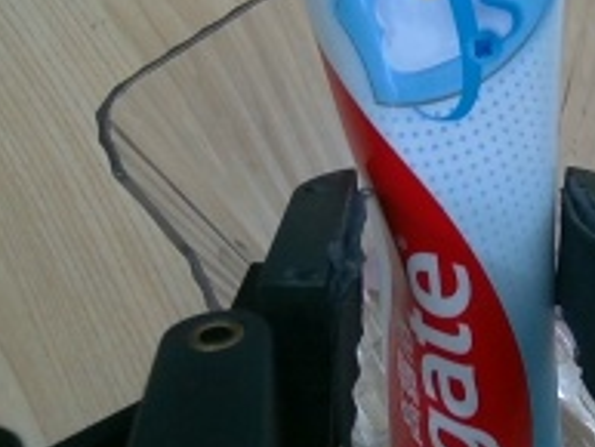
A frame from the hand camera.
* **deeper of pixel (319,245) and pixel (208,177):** Pixel (208,177).
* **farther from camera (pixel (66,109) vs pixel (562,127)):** Pixel (66,109).
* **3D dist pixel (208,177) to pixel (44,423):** 8.8 cm.
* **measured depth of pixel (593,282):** 7.9 cm.
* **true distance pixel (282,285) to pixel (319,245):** 0.9 cm.
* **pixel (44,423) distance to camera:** 21.1 cm.
